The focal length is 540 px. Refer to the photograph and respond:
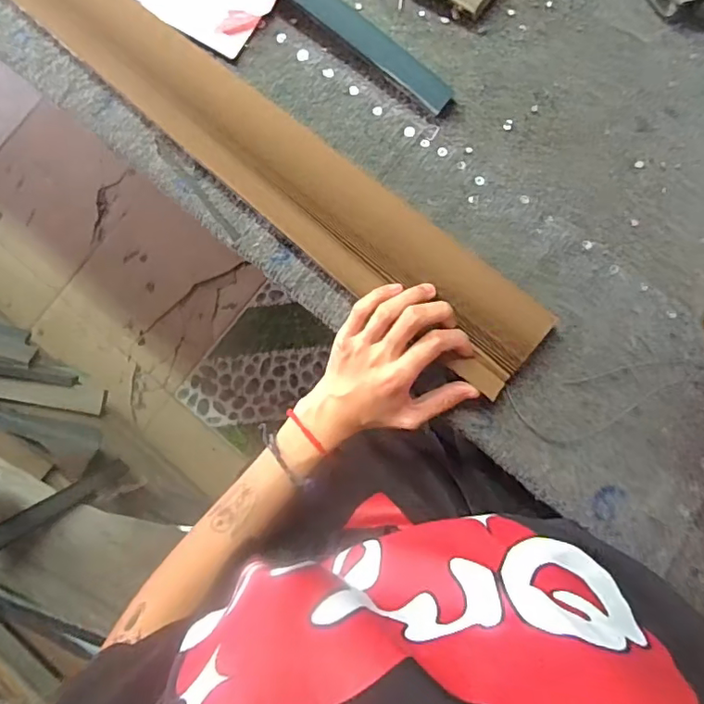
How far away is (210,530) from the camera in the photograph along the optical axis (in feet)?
1.344

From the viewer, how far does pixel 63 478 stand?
924 mm

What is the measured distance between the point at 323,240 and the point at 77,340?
119.5 cm

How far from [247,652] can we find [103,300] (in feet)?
4.349

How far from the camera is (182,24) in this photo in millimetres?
402

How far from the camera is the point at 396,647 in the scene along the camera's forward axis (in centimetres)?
23.3

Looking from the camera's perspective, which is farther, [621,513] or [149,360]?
[149,360]

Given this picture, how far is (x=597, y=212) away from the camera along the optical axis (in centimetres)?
40.4

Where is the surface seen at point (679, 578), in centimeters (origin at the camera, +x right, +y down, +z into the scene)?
(22.9, 15.3, 41.1)

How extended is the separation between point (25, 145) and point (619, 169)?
1540mm

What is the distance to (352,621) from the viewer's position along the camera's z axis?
9.46 inches

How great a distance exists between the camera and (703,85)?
393mm

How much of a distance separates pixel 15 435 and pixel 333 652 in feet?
2.797

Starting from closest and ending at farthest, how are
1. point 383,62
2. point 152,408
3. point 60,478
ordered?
point 383,62 → point 60,478 → point 152,408

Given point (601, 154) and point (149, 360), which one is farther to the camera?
point (149, 360)

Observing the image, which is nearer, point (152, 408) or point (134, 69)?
point (134, 69)

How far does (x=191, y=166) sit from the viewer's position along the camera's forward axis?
42.1cm

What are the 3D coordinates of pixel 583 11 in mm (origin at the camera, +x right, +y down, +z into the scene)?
(183, -272, 397)

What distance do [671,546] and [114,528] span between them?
74.6 cm

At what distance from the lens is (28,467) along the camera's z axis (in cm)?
87.7

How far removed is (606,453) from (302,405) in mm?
229

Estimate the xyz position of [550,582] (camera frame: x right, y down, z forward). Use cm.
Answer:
(10.2, 11.5, 30.1)

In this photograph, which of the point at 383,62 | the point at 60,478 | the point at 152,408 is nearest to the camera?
the point at 383,62
